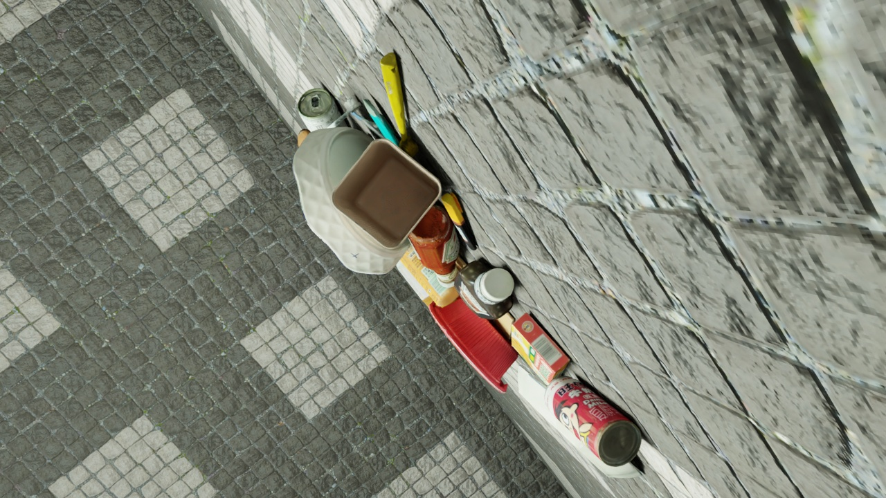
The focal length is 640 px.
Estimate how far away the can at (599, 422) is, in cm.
72.9
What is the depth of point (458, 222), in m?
0.72
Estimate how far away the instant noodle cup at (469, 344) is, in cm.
105.9
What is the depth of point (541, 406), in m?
0.90
